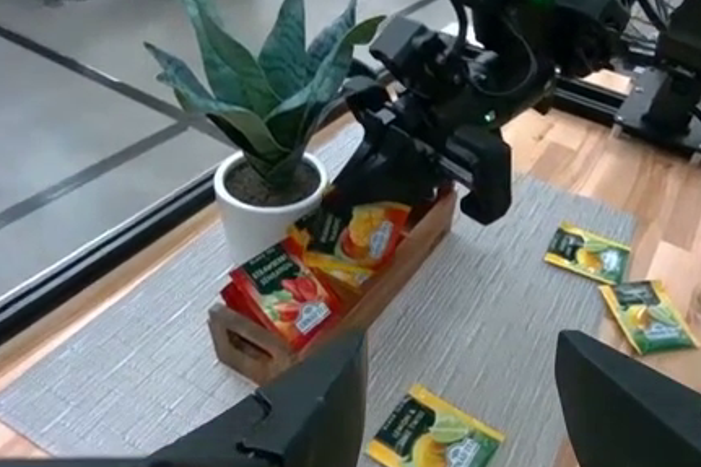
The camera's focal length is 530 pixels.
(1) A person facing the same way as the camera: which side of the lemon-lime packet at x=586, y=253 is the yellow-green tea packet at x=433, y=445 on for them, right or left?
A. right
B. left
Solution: B
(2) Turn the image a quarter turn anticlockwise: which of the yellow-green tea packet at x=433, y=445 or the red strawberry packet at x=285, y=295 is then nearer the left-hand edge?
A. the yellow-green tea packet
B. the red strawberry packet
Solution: B
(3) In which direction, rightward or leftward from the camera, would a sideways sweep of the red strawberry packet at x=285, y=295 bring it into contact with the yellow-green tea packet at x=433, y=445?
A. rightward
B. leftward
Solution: A
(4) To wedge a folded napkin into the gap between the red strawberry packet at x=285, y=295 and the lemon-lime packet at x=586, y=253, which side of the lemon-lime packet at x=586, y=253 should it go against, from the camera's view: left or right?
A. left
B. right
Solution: A
